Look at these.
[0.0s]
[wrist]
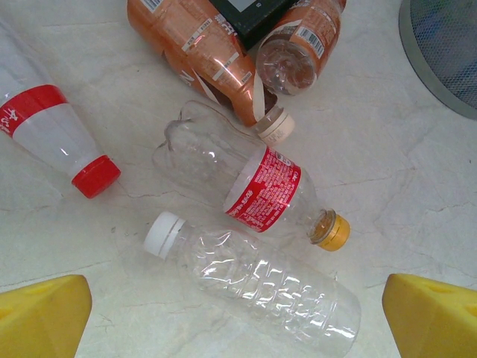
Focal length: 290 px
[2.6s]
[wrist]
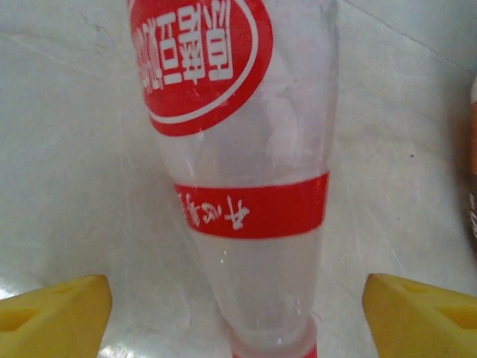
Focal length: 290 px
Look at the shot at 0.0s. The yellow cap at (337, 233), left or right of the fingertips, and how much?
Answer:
79 mm right
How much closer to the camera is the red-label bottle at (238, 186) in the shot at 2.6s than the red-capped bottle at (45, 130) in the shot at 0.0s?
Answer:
118 mm
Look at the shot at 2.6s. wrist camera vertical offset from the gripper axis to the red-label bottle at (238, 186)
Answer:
41 mm up
